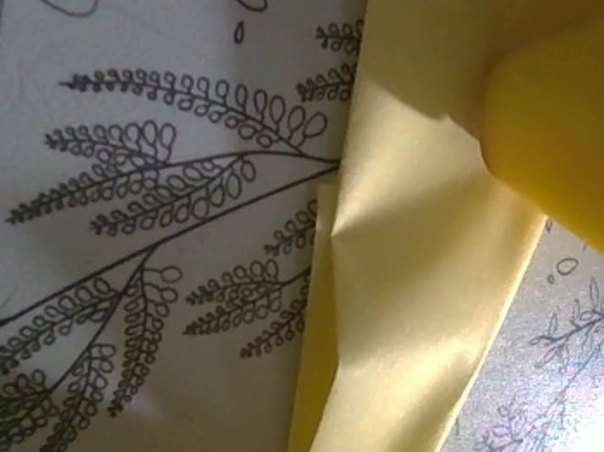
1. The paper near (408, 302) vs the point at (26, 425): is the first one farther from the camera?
Yes
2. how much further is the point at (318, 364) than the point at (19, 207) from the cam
About 0.020 meters
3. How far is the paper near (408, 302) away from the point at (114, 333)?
About 0.039 meters
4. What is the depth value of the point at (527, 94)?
About 0.081 meters
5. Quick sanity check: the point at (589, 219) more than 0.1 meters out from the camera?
No
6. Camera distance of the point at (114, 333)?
About 0.072 meters
